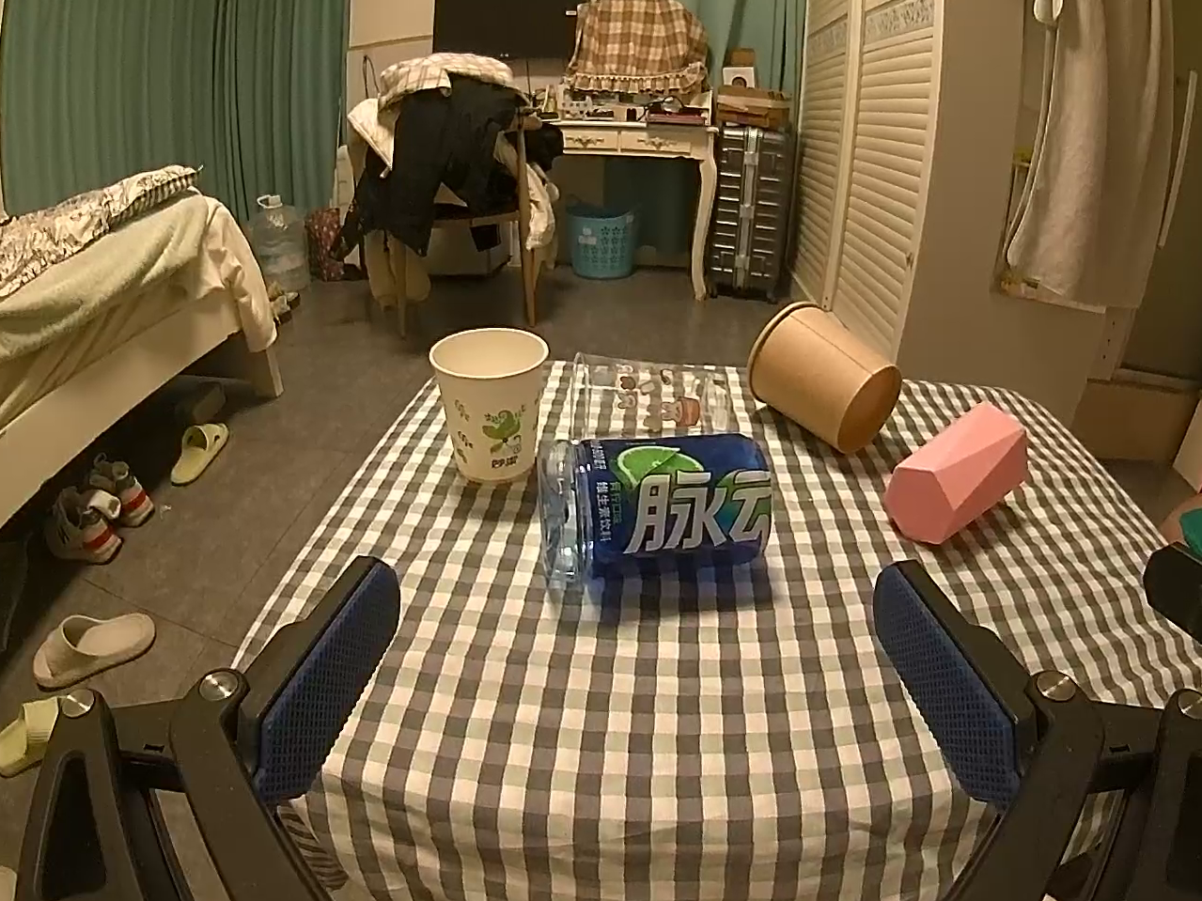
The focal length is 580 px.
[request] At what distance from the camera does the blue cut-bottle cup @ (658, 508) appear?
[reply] 25.8 cm.
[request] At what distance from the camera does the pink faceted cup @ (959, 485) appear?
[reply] 28.7 cm.
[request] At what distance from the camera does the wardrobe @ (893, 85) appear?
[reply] 130.4 cm.
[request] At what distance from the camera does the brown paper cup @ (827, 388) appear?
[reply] 37.4 cm.
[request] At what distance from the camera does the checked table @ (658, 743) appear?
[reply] 20.0 cm.
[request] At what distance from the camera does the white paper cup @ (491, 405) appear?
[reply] 32.0 cm.
